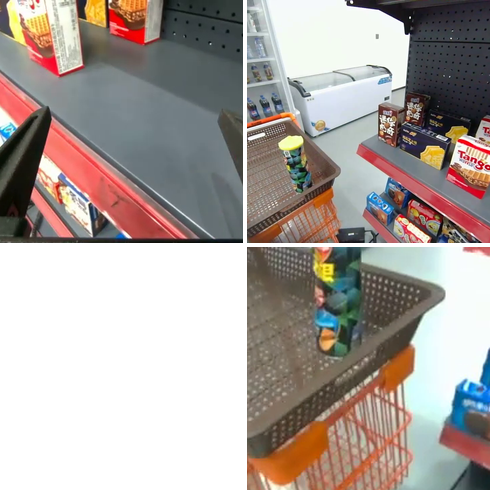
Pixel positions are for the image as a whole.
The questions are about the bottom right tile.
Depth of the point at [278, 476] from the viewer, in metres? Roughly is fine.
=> Approximately 0.42 m.
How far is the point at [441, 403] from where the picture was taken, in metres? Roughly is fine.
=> 1.58 m, roughly.
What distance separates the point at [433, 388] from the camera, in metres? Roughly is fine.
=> 1.64 m, roughly.
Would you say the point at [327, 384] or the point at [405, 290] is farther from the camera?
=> It's the point at [405, 290].
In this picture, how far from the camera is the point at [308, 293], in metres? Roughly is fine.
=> About 0.66 m from the camera.
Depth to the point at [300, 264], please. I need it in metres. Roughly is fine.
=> It's 0.66 m away.
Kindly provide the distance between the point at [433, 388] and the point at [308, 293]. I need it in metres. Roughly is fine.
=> Best guess: 1.07 m.
